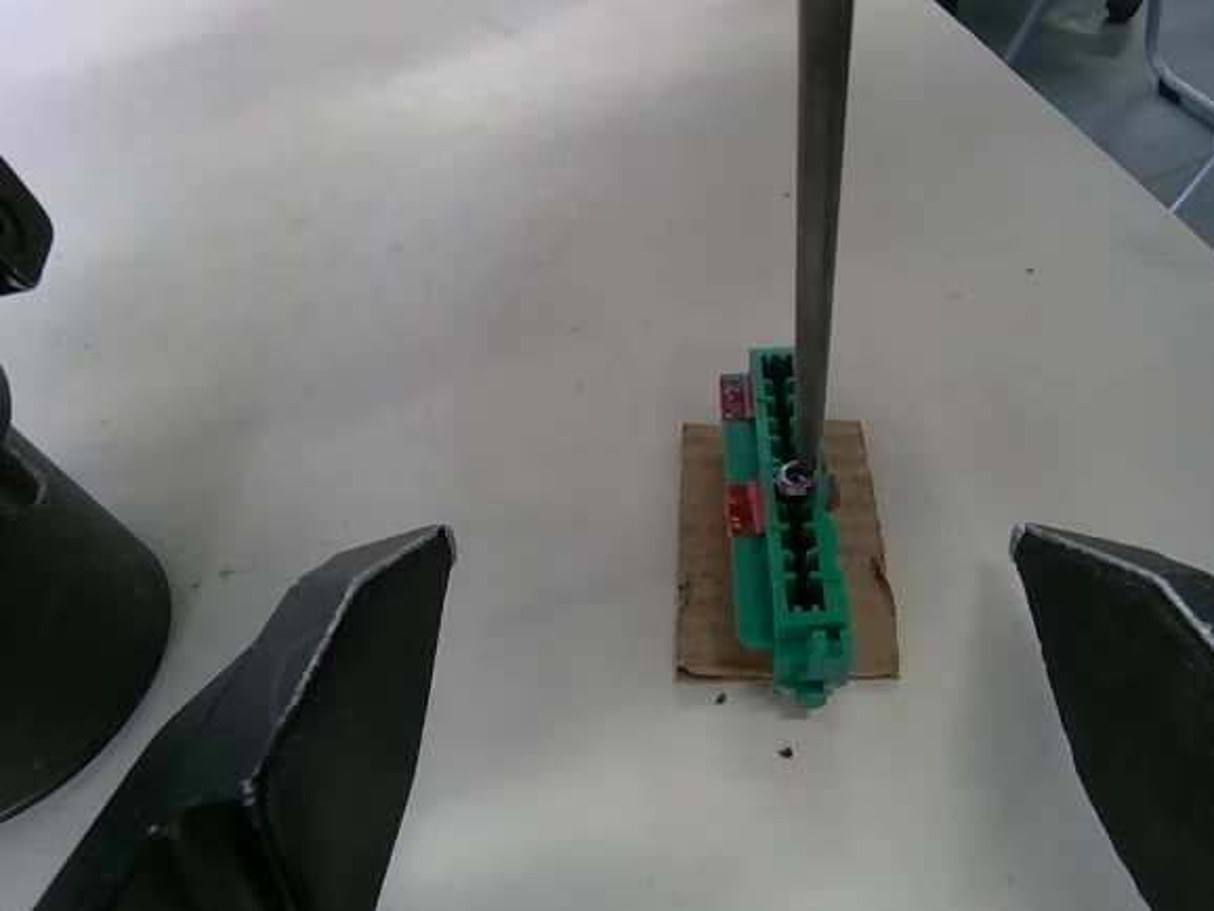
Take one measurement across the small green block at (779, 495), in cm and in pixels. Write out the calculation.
Physical span ≈ 4.6 cm
Endpoints: (763, 348), (802, 705)
Span in the image = √((802 − 763)² + (705 − 348)²) = 359 px
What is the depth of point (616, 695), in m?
0.100
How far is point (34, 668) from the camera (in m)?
0.090
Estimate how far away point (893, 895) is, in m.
0.085
